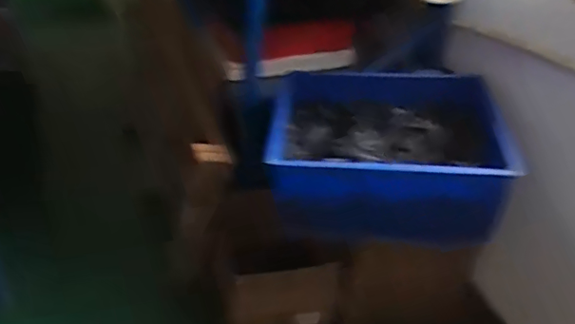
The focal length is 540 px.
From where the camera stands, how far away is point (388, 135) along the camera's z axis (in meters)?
1.387

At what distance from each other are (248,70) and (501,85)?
2.212ft

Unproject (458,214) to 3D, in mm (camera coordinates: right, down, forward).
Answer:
(387, 118, 1221)

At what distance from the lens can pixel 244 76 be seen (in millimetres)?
1541

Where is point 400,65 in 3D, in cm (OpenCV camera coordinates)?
(30.4, -26.0, 145.5)

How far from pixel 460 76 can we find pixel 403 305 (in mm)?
633

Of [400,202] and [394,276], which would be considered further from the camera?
[394,276]

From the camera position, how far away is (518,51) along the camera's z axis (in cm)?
129.2

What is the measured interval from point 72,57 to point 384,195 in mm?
1107

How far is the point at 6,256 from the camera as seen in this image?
1.604 meters

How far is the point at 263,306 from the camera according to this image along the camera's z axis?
59.64 inches

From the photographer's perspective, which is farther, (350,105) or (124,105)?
(124,105)

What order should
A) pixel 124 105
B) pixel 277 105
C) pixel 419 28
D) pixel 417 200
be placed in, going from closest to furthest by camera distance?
pixel 417 200
pixel 277 105
pixel 419 28
pixel 124 105

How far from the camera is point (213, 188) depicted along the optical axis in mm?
1487

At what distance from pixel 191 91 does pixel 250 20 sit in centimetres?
39.4

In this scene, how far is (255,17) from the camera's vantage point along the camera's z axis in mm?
1469

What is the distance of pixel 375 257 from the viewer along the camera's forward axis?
57.71 inches

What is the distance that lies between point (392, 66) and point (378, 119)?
0.535 feet

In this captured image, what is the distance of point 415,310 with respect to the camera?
146.3cm

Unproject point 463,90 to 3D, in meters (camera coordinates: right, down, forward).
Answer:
(0.460, -0.186, 1.420)

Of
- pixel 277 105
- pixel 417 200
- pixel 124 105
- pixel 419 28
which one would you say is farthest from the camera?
pixel 124 105

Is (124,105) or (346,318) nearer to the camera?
(346,318)

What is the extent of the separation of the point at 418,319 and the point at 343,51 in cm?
79.0
